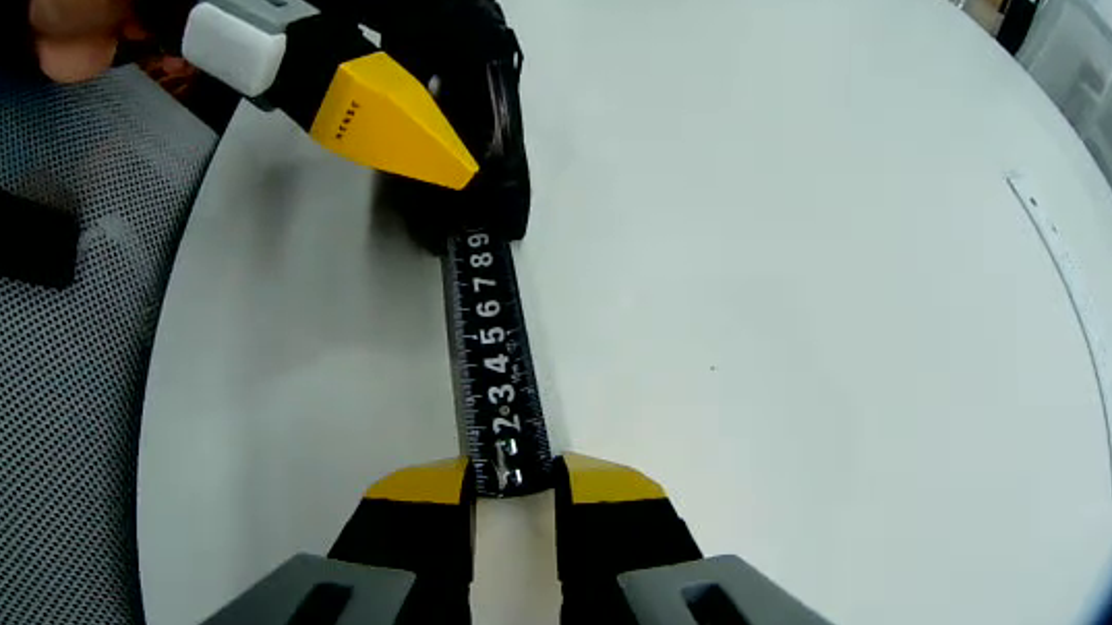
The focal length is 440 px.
If I'm looking through this camera, how far away is the tape measure at x=502, y=425?
Answer: approx. 12.0 centimetres
Looking at the picture, what's the actual width of the tape measure at x=502, y=425?
Answer: approx. 2.4 centimetres
